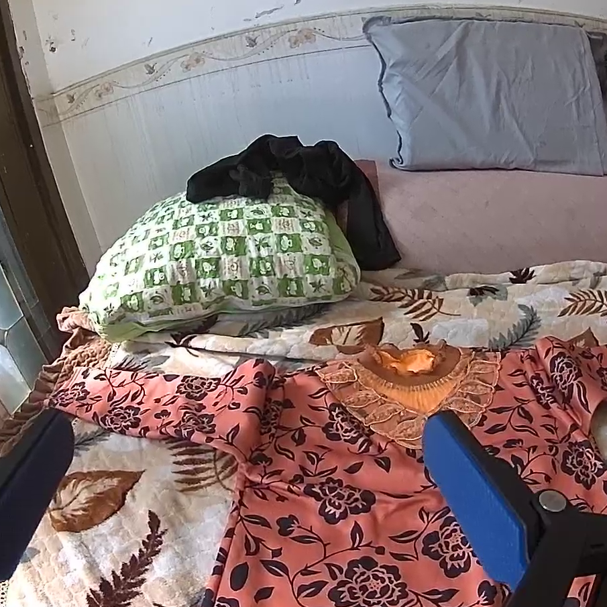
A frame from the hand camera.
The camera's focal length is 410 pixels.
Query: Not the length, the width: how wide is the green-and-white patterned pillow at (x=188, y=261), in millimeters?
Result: ~217 mm
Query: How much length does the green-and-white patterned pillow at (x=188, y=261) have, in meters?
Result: ~0.505 m
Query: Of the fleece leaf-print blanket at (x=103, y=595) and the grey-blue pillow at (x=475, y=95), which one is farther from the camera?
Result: the grey-blue pillow
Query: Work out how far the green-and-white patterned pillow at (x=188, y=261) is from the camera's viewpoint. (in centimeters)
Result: ~72.3 cm
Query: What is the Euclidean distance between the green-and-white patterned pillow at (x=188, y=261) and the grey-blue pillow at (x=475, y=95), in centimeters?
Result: ~71.6 cm
